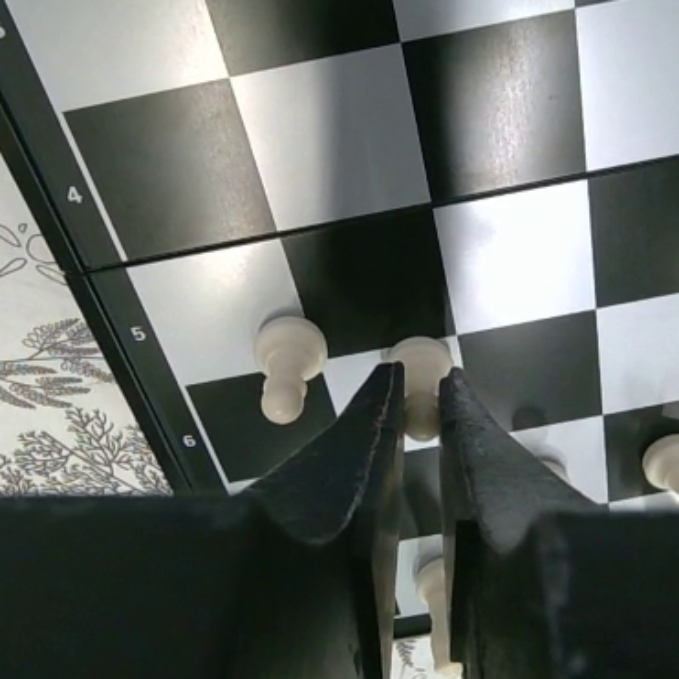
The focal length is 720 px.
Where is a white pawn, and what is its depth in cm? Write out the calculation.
Location: (290, 344)
Edge pixels: (260, 370), (321, 370)
Span in the image = 321 - 260 = 61 px
Physical span: about 1.3 cm
Distance = focal length * physical span / span in the image = 720 * 1.3 / 61 = 15.3 cm
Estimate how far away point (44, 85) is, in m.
0.127
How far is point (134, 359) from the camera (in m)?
0.158
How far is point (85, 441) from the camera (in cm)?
19.0
